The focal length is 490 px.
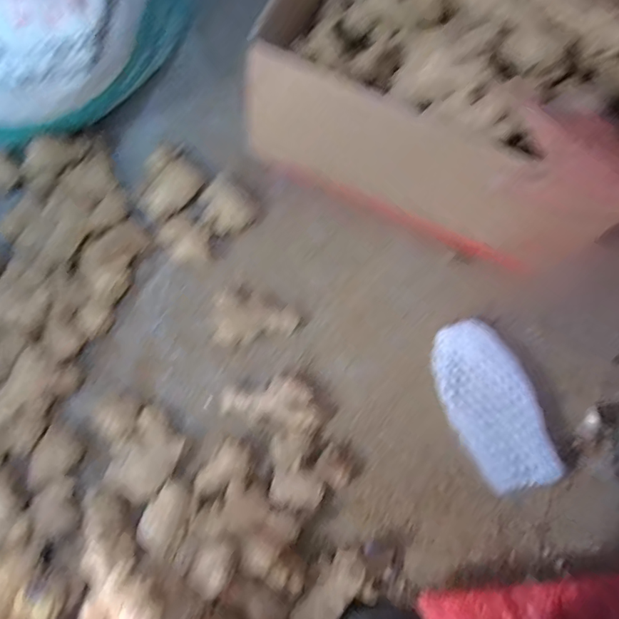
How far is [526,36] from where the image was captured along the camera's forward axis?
0.504 metres

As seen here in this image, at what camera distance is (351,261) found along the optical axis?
0.652 meters

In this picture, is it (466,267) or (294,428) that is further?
(466,267)

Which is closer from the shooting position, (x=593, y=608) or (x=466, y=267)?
(x=593, y=608)

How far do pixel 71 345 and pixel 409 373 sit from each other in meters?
0.402

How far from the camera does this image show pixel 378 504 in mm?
570

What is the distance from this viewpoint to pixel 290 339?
1.993 feet

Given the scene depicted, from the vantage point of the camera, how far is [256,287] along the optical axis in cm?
63.5

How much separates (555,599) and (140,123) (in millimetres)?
770

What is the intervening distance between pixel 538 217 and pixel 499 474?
0.286 m

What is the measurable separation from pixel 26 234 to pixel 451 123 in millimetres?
493

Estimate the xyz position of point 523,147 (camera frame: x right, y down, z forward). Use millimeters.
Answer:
(195, -147, 449)

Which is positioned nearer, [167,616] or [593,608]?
[167,616]

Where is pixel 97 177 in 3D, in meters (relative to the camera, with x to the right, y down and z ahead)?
(-0.271, -0.169, 0.633)

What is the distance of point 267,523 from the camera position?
50.1 centimetres

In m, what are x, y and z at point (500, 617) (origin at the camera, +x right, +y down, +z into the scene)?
(0.190, 0.306, 0.493)

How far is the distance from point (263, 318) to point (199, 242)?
0.404ft

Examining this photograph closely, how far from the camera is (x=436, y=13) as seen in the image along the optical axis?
569 mm

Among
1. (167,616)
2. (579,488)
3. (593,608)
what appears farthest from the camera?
(579,488)

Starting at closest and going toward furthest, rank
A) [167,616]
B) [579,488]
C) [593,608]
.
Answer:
[167,616], [593,608], [579,488]

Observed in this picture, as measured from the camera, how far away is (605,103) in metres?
0.547

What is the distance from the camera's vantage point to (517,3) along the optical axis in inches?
20.44

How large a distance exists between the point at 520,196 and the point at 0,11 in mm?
516
